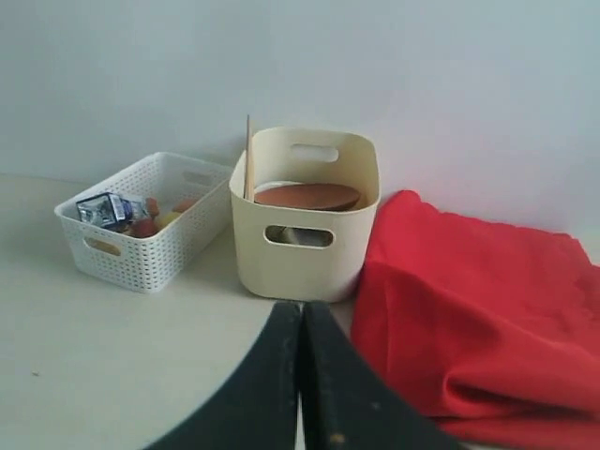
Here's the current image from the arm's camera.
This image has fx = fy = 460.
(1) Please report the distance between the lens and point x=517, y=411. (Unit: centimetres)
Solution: About 43.2 cm
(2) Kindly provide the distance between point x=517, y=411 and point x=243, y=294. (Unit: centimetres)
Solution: About 32.1 cm
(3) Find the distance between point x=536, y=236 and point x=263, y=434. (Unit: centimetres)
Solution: About 72.8 cm
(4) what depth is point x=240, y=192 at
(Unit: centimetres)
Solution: About 56.6 cm
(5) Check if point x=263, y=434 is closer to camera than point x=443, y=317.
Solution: Yep
